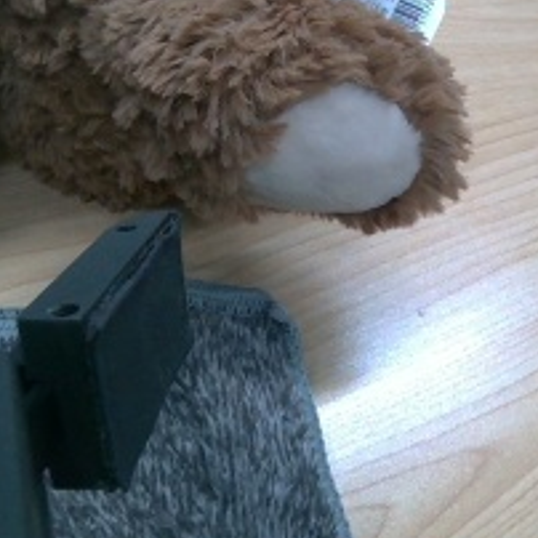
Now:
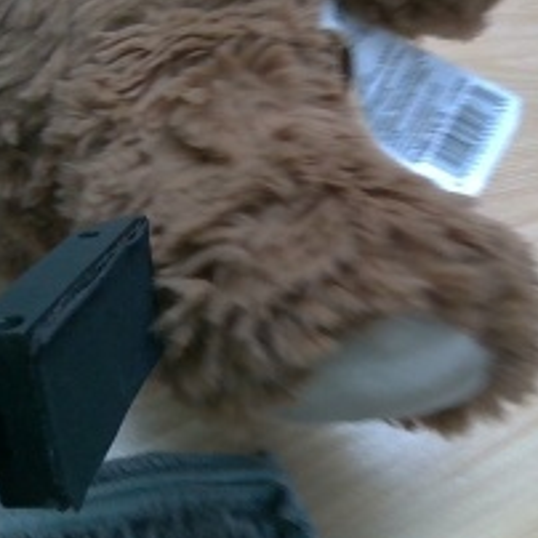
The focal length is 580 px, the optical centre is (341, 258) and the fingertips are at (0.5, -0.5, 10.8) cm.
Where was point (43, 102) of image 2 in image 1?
out of view
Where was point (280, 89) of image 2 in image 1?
out of view
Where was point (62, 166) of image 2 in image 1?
[84, 22]
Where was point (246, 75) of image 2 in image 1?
out of view
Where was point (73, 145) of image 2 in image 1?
out of view
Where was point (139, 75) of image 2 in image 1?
out of view
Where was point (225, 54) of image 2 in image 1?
out of view
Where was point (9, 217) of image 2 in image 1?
[37, 83]
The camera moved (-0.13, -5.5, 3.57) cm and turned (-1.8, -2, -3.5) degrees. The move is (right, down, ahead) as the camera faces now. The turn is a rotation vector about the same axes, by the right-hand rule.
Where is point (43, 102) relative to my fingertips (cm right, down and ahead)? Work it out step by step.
Same point in image 1: out of view, so can't triangulate
Depth ≈ 12.7 cm
Right of the camera = (x − centre x) × depth ÷ focal length = (43 − 341) × 12.7 ÷ 580 = -6.5 cm
Down from the camera = (y − centre y) × depth ÷ focal length = (102 − 258) × 12.7 ÷ 580 = -3.4 cm
From the fingertips = (right, down, depth) − fingertips = (-6.5, -3.4, 12.7) − (0.5, -0.5, 10.8) = (-7.0, -2.9, 1.9) cm
Is that point where the fingertips would close? no
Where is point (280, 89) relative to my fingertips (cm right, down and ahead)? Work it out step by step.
Same point in image 1: out of view, so can't triangulate
Depth ≈ 12.2 cm
Right of the camera = (x − centre x) × depth ÷ focal length = (280 − 341) × 12.2 ÷ 580 = -1.3 cm
Down from the camera = (y − centre y) × depth ÷ focal length = (89 − 258) × 12.2 ÷ 580 = -3.6 cm
From the fingertips = (right, down, depth) − fingertips = (-1.3, -3.6, 12.2) − (0.5, -0.5, 10.8) = (-1.8, -3.1, 1.4) cm
Is that point where the fingertips would close? no
